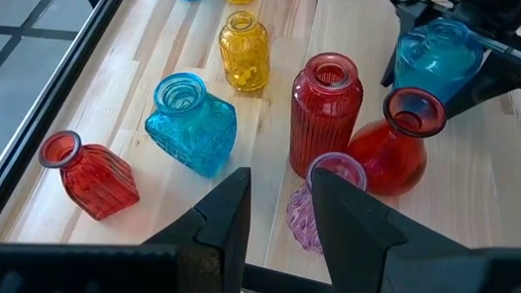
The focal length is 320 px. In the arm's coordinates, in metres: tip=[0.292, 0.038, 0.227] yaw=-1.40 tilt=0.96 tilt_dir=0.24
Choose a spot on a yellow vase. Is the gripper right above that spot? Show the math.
Yellow vase: pixel (245, 48)
Spot straight below the gripper: (290, 288)
Offset right in the image ≈ -0.039 m
Offset up in the image ≈ 0.239 m
Image right, in the arm's axes = (cos(yaw), sin(yaw)) = (cos(-1.40), sin(-1.40)) = (0.170, -0.985)
Image up, in the arm's axes = (-sin(yaw), cos(yaw)) = (0.985, 0.170)
Move = offset right × image right + offset up × image up = -0.039 × (0.170, -0.985) + 0.239 × (0.985, 0.170) = (0.229, 0.079) m
Target = tip + move = (0.292, 0.038) + (0.229, 0.079) = (0.521, 0.117) m
Distance to move = √(0.229² + 0.079²) = 0.242 m
Lined up (within 0.02 m)? 0.242 ≥ 0.02, so no
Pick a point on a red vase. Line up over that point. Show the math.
Red vase: pixel (97, 177)
Spot straight below the gripper: (290, 288)
Offset right in the image ≈ -0.180 m
Offset up in the image ≈ 0.088 m
Image right, in the arm's axes = (cos(yaw), sin(yaw)) = (cos(-1.40), sin(-1.40)) = (0.170, -0.985)
Image up, in the arm's axes = (-sin(yaw), cos(yaw)) = (0.985, 0.170)
Move = offset right × image right + offset up × image up = -0.180 × (0.170, -0.985) + 0.088 × (0.985, 0.170) = (0.056, 0.192) m
Target = tip + move = (0.292, 0.038) + (0.056, 0.192) = (0.348, 0.230) m
Distance to move = √(0.056² + 0.192²) = 0.200 m
Lined up before moving (within 0.02 m)? 0.200 ≥ 0.02, so no
